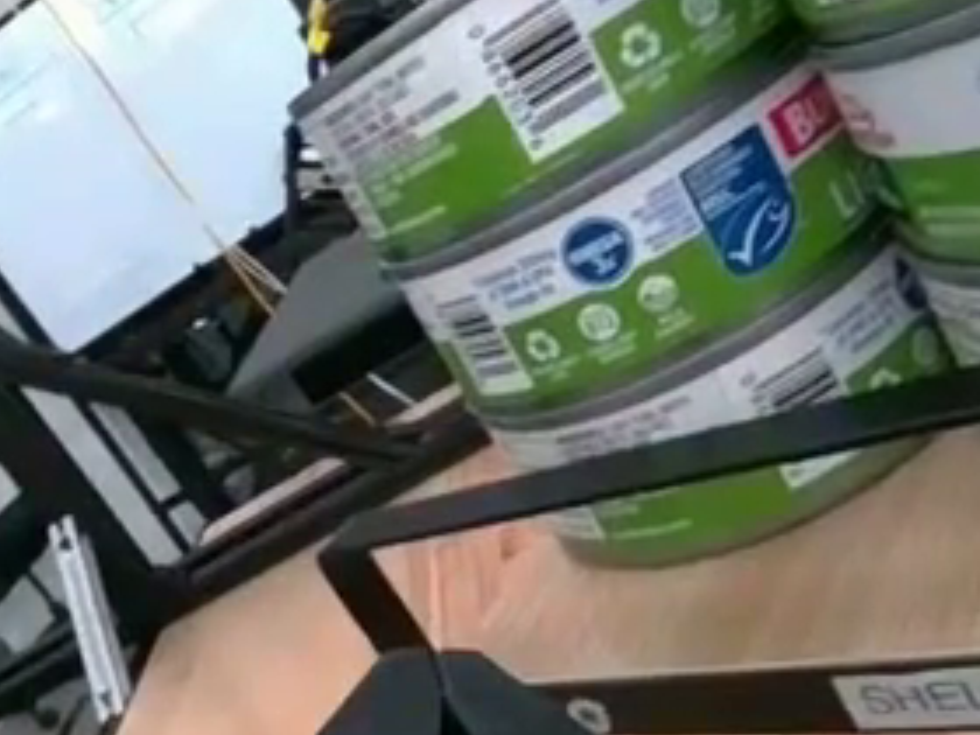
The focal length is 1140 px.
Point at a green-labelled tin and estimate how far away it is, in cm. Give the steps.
Position in the image: (691, 232)
Edge pixels: (600, 164), (702, 344)
Apparent size = √((702 - 600)² + (344 - 164)²) = 207 px
Real size ≈ 3.1 cm
Depth = focal length × real size / apparent size = 1140 × 3.1 / 207 = 17.1 cm
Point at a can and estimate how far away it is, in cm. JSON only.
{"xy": [568, 47], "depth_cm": 15.5}
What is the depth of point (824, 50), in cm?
14.4
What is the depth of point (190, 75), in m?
3.14
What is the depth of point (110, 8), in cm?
312.2
